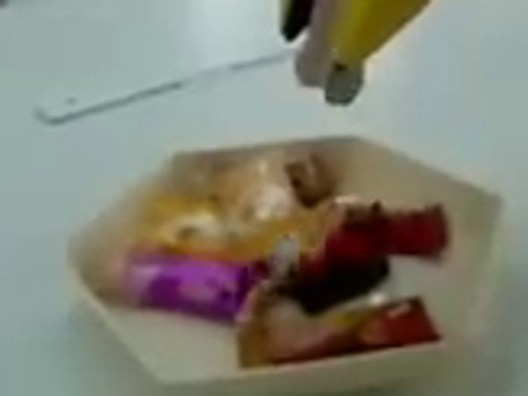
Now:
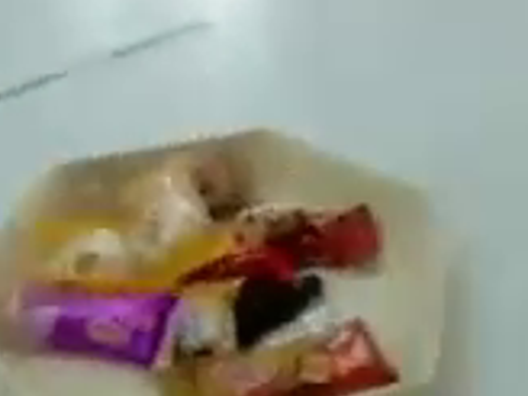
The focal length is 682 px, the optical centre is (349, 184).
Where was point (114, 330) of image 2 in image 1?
[204, 290]
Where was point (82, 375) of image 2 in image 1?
[172, 325]
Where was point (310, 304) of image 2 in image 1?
[378, 281]
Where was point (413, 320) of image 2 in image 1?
[468, 297]
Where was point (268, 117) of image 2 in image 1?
[361, 126]
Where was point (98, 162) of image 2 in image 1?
[204, 154]
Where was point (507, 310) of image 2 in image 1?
out of view
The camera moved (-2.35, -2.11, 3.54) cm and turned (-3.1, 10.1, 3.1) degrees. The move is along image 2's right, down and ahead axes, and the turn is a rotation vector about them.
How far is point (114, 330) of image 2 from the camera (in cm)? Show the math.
Match in image 1: (204, 290)
Lens distortion: too large to triangulate
Depth by eye ≈ 25.0 cm
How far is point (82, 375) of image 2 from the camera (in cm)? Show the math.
Match in image 1: (172, 325)
Lens distortion: too large to triangulate
Depth by eye ≈ 24.5 cm
